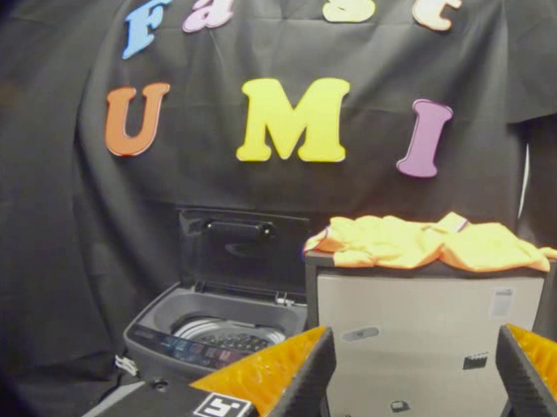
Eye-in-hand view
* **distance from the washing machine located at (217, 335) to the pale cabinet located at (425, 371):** 49.7 cm.
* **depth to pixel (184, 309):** 78.2 cm.
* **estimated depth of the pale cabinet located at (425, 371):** 43.6 cm.
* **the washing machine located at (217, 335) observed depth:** 72.9 cm.
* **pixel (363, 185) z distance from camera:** 99.9 cm.
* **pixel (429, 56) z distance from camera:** 90.3 cm.
